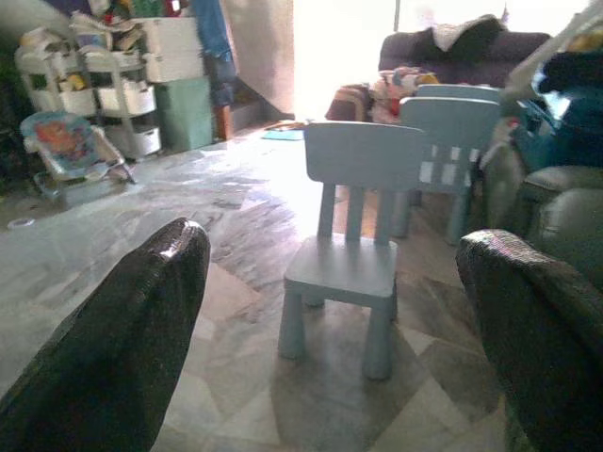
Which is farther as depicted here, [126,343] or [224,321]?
[224,321]

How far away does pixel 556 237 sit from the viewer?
2.698ft

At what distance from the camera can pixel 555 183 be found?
3.056ft

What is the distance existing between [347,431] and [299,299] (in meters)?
0.332

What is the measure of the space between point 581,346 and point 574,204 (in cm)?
95.9

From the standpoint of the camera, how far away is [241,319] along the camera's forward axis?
122.5cm

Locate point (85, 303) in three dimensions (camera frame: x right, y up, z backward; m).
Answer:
(-0.038, -0.014, -0.067)

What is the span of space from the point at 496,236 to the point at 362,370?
1038mm

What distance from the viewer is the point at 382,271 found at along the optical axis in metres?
1.005

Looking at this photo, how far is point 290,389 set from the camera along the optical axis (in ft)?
3.295

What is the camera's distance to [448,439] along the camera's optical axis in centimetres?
88.4

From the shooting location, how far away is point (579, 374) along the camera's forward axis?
0.062 metres

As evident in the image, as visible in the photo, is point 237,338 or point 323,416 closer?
point 323,416

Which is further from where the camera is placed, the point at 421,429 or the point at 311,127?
the point at 311,127

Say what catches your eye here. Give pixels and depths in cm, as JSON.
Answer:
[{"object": "small pale-blue chair", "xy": [353, 235], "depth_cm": 112.8}]

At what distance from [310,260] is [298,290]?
10.2cm

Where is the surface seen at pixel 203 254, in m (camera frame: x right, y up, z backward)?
(-0.025, -0.008, -0.096)

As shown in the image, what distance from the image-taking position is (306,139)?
3.551 feet
